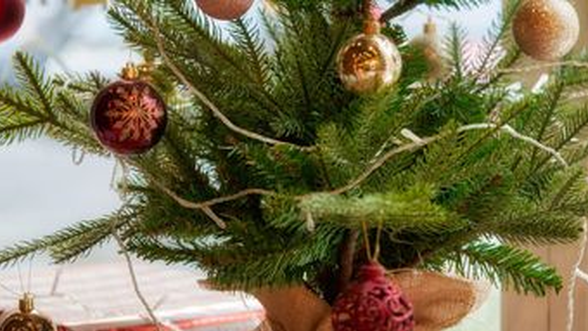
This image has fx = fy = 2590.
Q1. In this picture, how far from the camera is the red ornament ball at 372,316? Answer in m. Digits only.
A1. 1.83

Q2. Tell me the distance between the camera and the fir branch at 383,212. Answer in m. Digits only.
A2. 1.87

Q3. Can you measure the fir branch at 383,212 to the red ornament ball at 372,316? Answer in m. Digits only.
A3. 0.09

Q4. Is it more than 3 meters from the camera to the surface at 234,101? True or false?
A4. false

